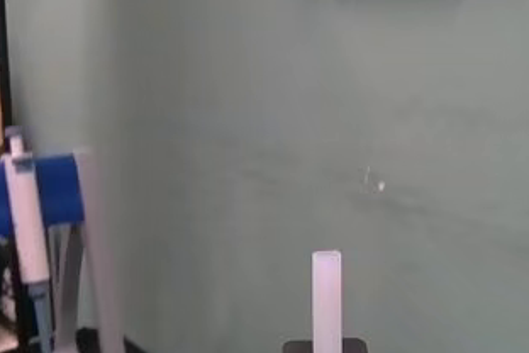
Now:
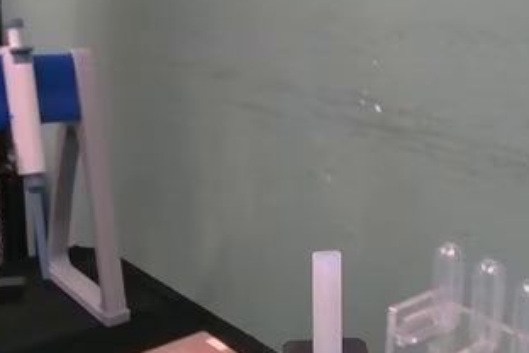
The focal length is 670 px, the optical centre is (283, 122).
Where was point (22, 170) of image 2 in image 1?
[26, 278]
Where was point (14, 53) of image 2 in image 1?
[16, 163]
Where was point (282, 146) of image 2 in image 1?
[288, 218]
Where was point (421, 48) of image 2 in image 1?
[422, 130]
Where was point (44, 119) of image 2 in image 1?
[48, 224]
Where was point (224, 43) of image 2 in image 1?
[229, 112]
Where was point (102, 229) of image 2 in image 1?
[106, 326]
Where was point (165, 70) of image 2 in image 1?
[172, 135]
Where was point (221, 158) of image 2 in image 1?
[229, 225]
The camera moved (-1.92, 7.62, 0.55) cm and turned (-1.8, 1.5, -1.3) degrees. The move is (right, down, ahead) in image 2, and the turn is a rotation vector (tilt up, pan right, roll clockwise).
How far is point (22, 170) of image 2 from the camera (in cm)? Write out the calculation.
Match in image 1: (26, 278)
Lens distortion: small
With the camera's turn undone = (26, 278) rotated by (1.8, -1.5, 1.3) degrees = (4, 251)
Disparity in y = 251 − 170 = 81 px
Pixels from centre = 251 − 122 = 129 px
Depth = (focal length × move down − pixels from centre × move ahead) / disparity = (670 × 7.62 − 129 × 0.55) / 81 = (5105.4 − 70.95) / 81 = 5034.45 / 81 = 62.2 cm
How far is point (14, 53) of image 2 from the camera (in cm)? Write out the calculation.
Match in image 1: (16, 163)
Lens distortion: small
With the camera's turn undone = (16, 163) rotated by (1.8, -1.5, 1.3) degrees = (-5, 136)
Disparity in y = 136 − 53 = 83 px
Pixels from centre = 136 − 122 = 14 px
Depth = (focal length × move down − pixels from centre × move ahead) / disparity = (670 × 7.62 − 14 × 0.55) / 83 = (5105.4 − 7.7) / 83 = 5097.7 / 83 = 61.4 cm
